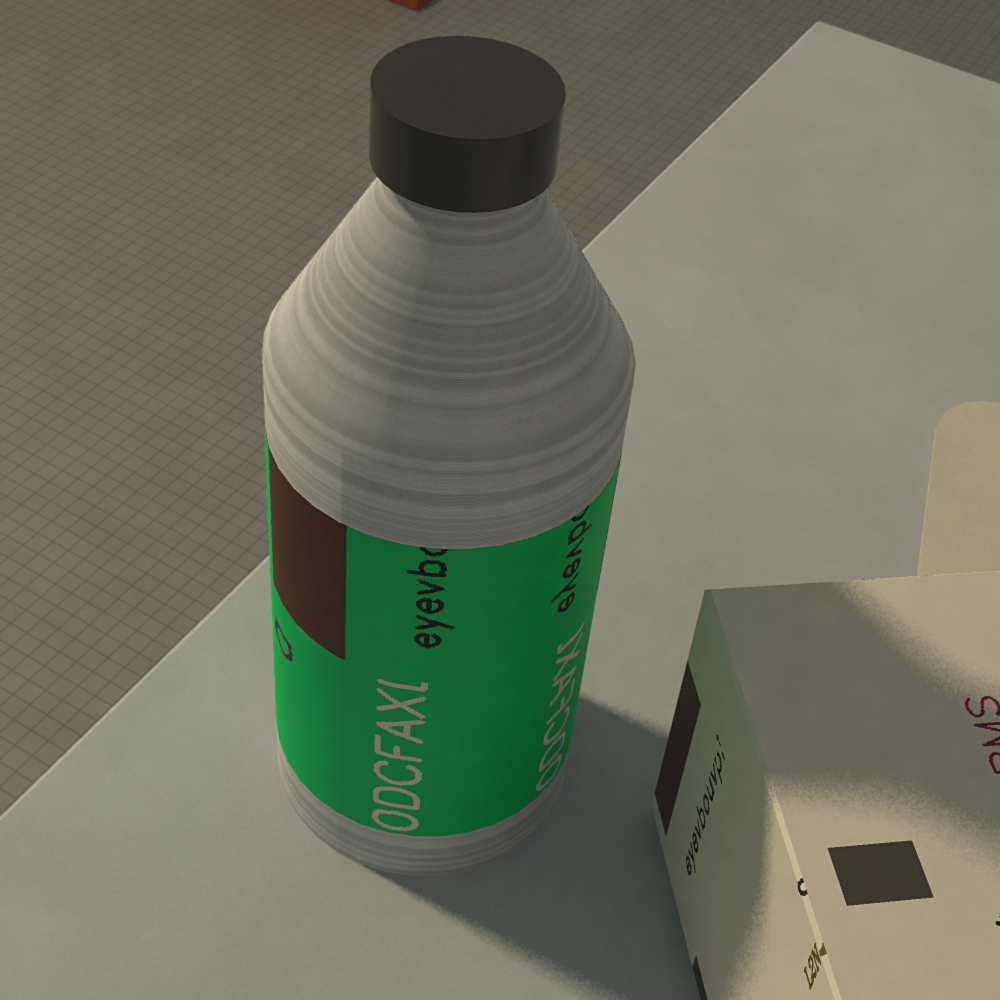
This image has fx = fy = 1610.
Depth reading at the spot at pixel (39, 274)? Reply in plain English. Depth: 1812 mm.
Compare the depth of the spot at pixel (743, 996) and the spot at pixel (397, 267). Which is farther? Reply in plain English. The spot at pixel (743, 996).
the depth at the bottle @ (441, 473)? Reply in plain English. The camera is 259 mm from the bottle @ (441, 473).
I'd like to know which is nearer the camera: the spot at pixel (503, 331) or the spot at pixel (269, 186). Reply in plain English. The spot at pixel (503, 331), I think.
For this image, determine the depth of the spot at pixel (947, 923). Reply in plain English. About 258 mm.
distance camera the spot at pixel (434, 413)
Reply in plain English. Around 257 mm.
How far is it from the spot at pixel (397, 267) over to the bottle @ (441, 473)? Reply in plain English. Around 34 mm, point to point.
